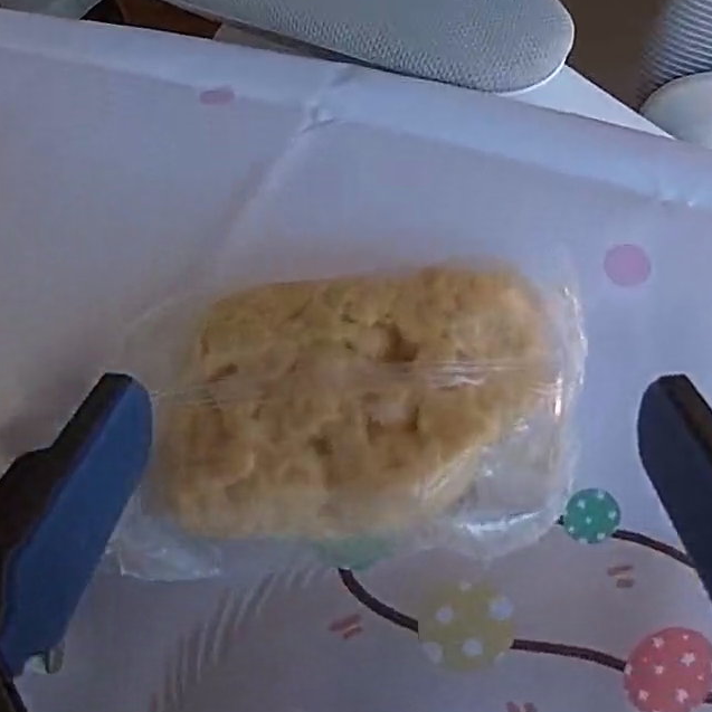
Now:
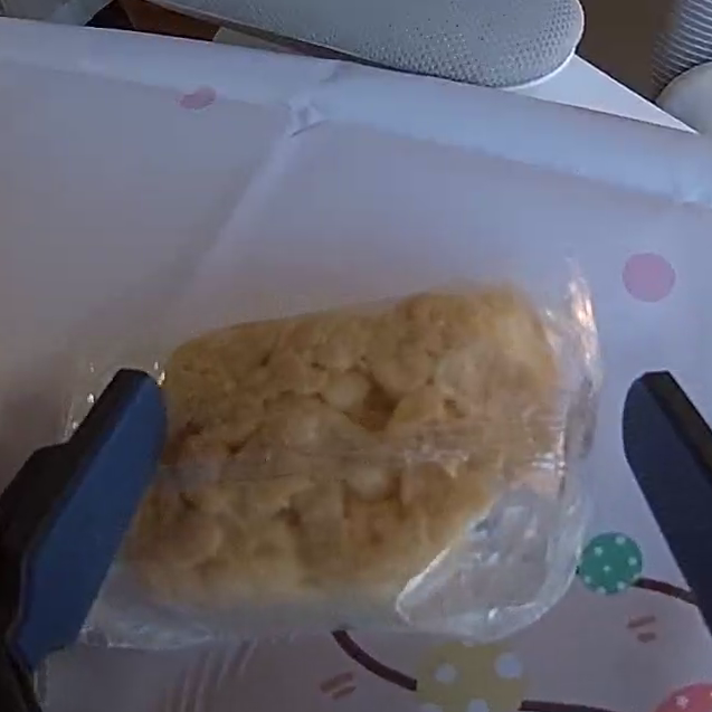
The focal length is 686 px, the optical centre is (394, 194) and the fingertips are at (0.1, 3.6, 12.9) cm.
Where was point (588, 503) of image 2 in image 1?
[574, 460]
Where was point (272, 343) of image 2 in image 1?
[306, 299]
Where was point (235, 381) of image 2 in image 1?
[272, 329]
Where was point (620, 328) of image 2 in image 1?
[602, 308]
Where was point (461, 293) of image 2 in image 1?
[470, 268]
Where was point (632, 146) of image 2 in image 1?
[616, 150]
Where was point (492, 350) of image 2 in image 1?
[497, 316]
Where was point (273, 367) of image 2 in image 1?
[307, 318]
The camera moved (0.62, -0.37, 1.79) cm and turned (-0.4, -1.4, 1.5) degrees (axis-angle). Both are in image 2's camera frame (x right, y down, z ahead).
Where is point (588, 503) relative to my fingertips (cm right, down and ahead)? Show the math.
In image 1: (574, 460)
Lens distortion: too large to triangulate
Depth by eye ≈ 12.2 cm
Right of the camera ≈ 3.8 cm
Down from the camera ≈ 6.1 cm
From the fingertips = (right, down, depth) - fingertips = (3.8, 6.1, 12.2) - (0.1, 3.6, 12.9) = (3.7, 2.5, -0.7) cm
Is that point where the fingertips would close? no
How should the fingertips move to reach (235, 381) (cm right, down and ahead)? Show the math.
In image 1: (272, 329)
Lens distortion: too large to triangulate
Depth by eye ≈ 11.9 cm
Right of the camera ≈ -2.9 cm
Down from the camera ≈ 3.4 cm
From the fingertips = (right, down, depth) - fingertips = (-2.9, 3.4, 11.9) - (0.1, 3.6, 12.9) = (-3.0, -0.2, -1.0) cm
Is that point where the fingertips would close? maybe
